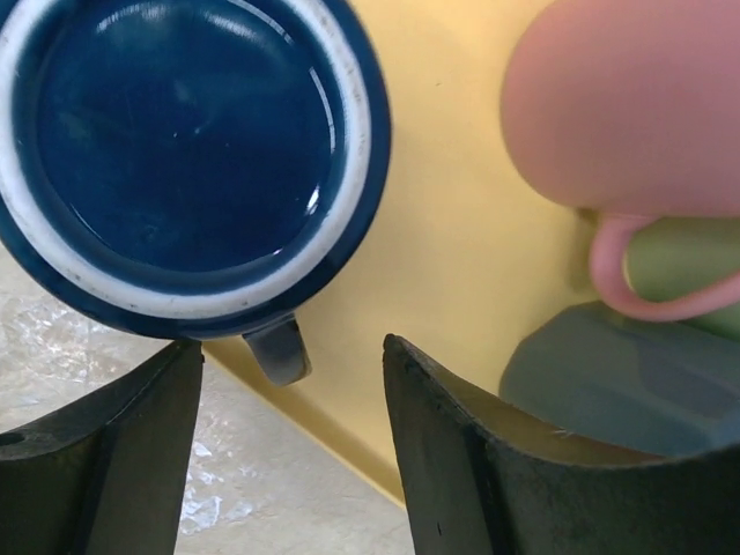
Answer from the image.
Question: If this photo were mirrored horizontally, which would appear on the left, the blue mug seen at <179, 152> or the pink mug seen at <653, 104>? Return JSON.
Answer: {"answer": "the pink mug"}

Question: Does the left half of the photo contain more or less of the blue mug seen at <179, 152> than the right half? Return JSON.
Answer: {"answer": "more"}

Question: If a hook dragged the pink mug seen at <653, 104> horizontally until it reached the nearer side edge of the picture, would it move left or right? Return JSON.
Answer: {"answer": "right"}

